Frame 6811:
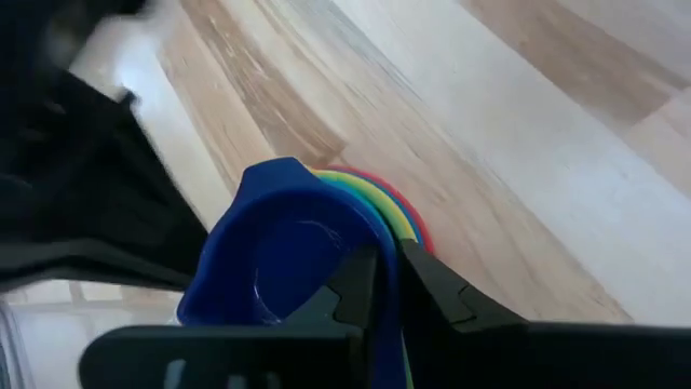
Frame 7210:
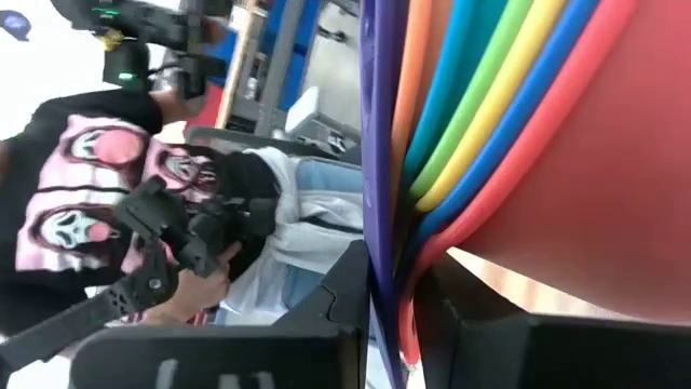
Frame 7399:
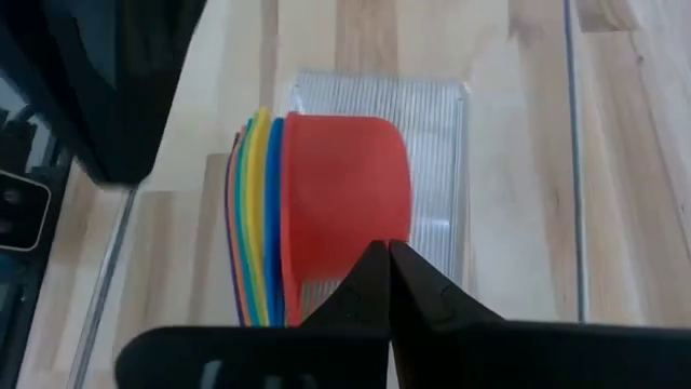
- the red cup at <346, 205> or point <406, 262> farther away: The red cup at <346, 205>
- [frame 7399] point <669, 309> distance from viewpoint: 0.198 meters
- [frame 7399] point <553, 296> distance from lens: 0.204 meters
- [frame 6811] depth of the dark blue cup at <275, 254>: 0.115 meters
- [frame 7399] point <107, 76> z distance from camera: 0.076 meters
